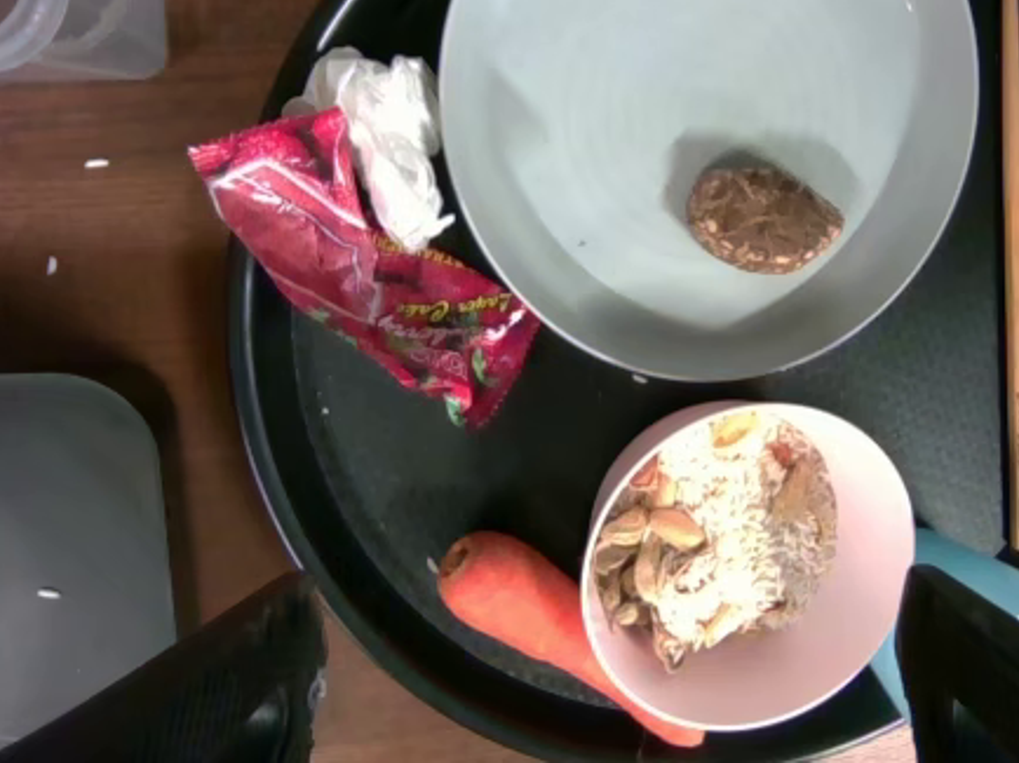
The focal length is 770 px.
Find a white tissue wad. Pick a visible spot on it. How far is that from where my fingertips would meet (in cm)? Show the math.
Where the fingertips would meet: pixel (611, 608), depth: about 9.5 cm
White tissue wad: pixel (383, 95), depth: about 22.1 cm
Forward = object depth - fingertip depth = 22.1 - 9.5 = 12.6 cm
Right of the fingertips: about -6.7 cm
Down from the fingertips: about -10.4 cm
Distance = sqrt(forward^2 + right^2 + down^2) = sqrt(12.6^2 + (-6.7)^2 + (-10.4)^2) = 17.7 cm
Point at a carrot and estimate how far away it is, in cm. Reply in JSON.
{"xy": [508, 595], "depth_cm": 25.6}
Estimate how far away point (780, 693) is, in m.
0.276
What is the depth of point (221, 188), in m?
0.206
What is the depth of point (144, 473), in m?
0.255
